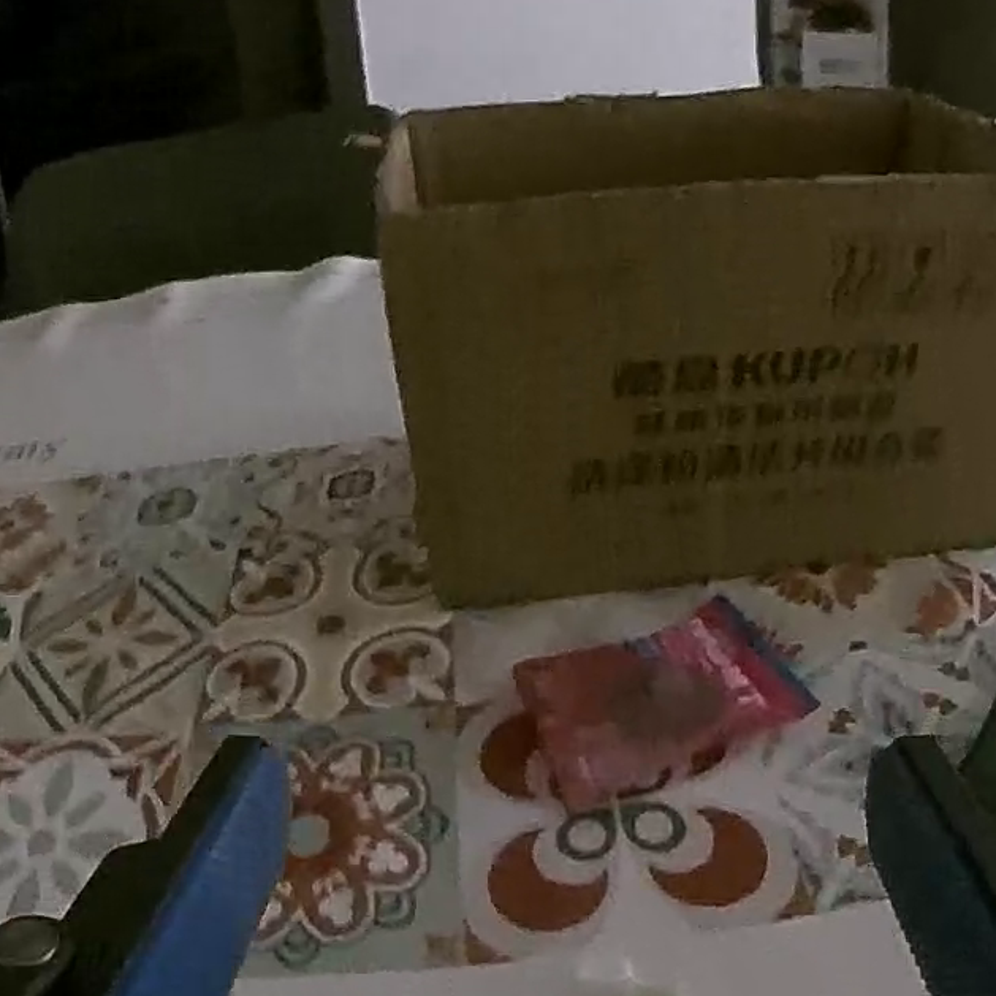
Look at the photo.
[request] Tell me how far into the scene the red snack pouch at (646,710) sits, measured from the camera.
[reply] About 27.9 cm.
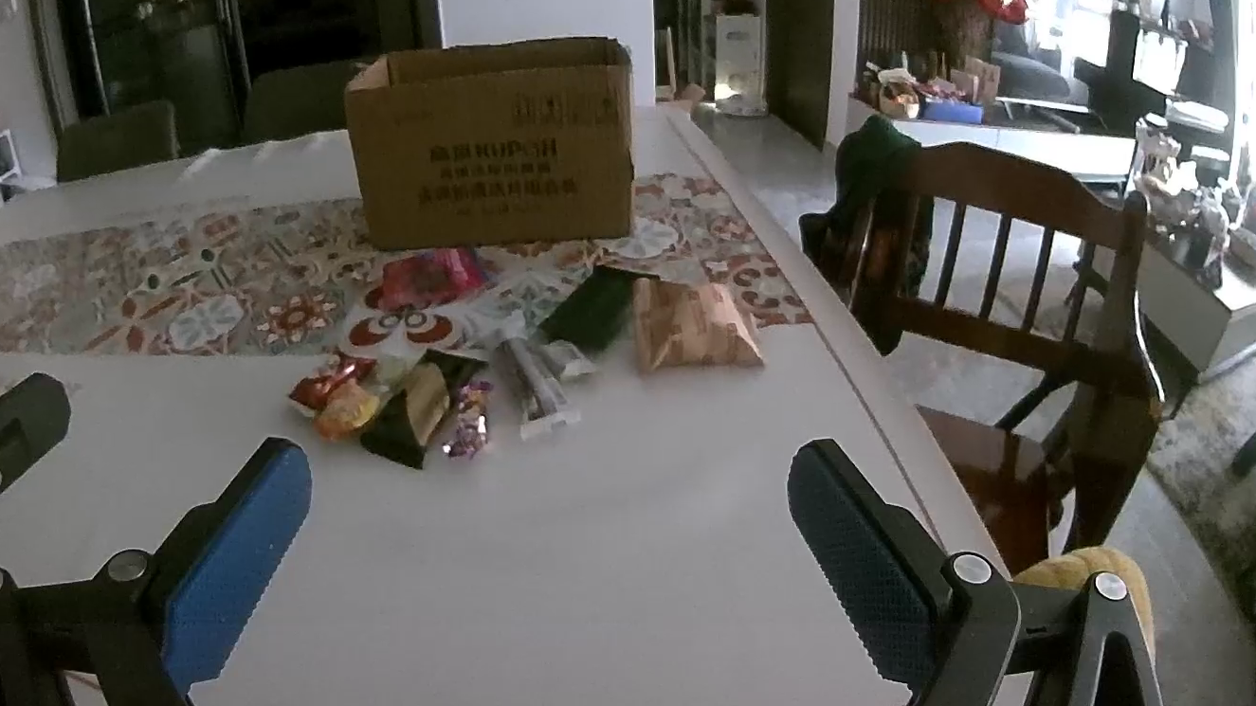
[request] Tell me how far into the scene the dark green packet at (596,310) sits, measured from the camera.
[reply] About 38.8 cm.
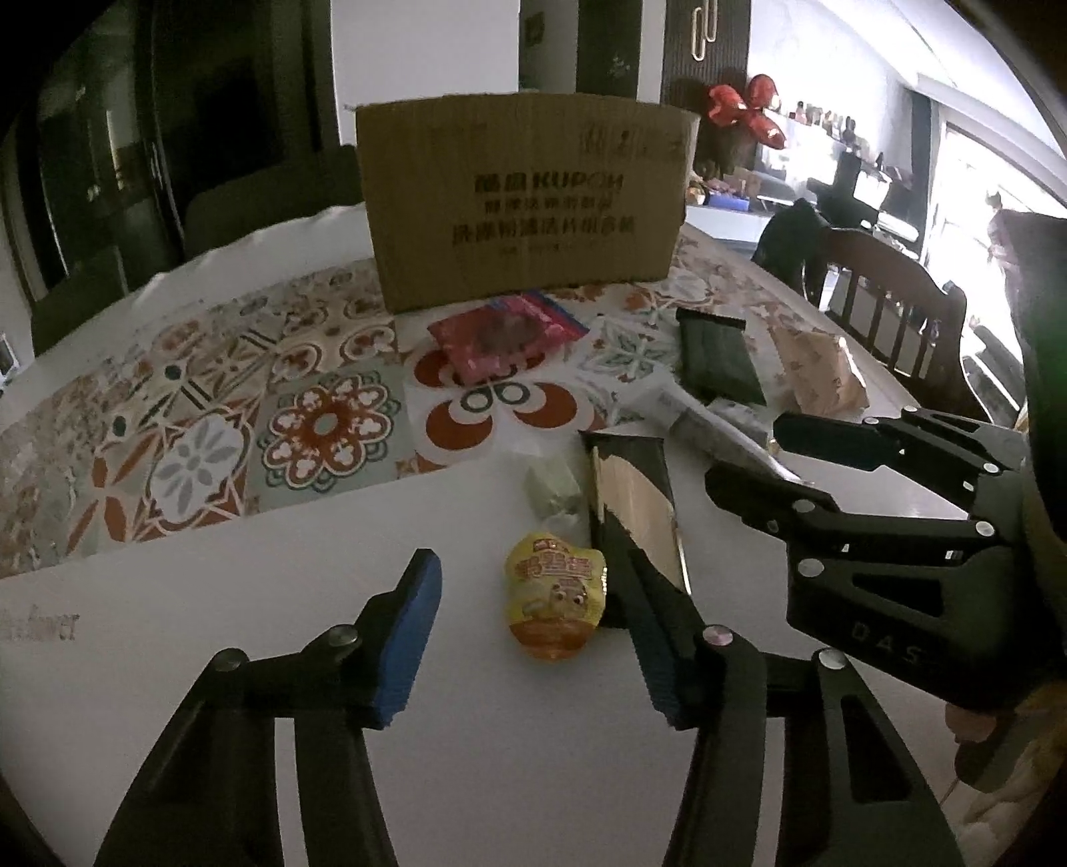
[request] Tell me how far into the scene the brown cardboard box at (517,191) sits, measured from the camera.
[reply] About 22.1 cm.
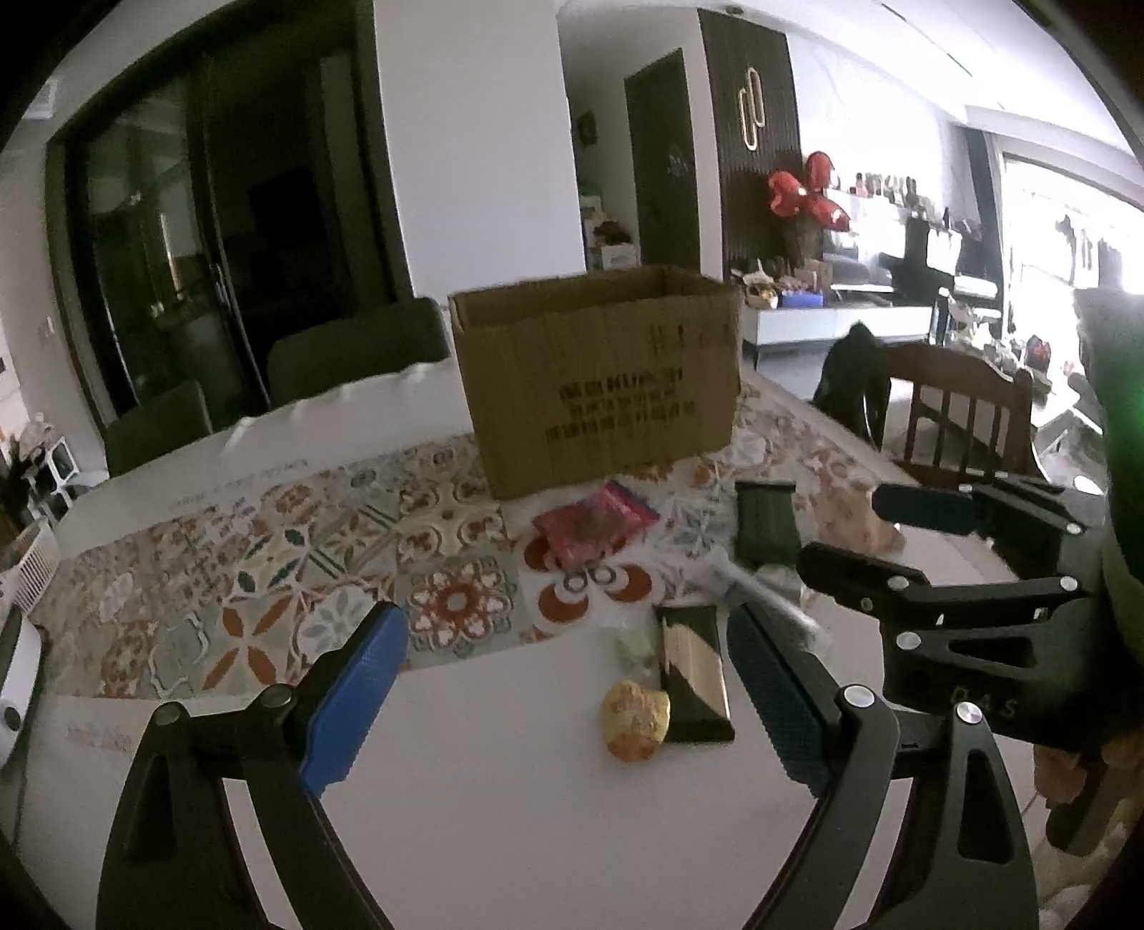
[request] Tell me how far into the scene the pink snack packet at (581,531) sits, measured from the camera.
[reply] About 30.8 cm.
